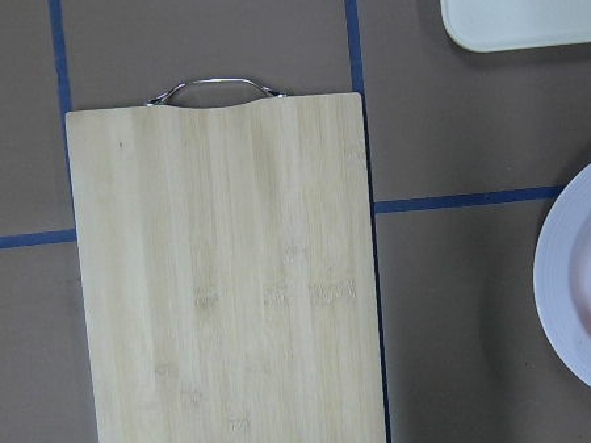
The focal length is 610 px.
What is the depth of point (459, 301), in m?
0.523
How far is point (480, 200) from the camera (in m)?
0.517
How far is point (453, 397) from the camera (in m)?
0.530
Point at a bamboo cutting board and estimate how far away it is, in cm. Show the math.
Position in the image: (226, 246)
Edge pixels: (85, 310), (375, 287)
Apparent span = sqrt((375 - 85)**2 + (310 - 287)**2) = 291 px
Actual span ~ 24.3 cm
Distance = focal length * actual span / apparent span = 610 * 24.3 / 291 = 50.9 cm
